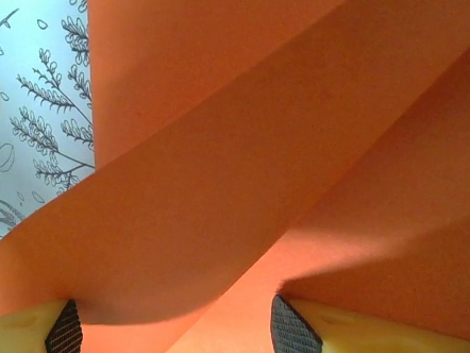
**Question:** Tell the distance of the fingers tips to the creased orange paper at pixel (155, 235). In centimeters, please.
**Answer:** Around 2.2 cm, I'd say.

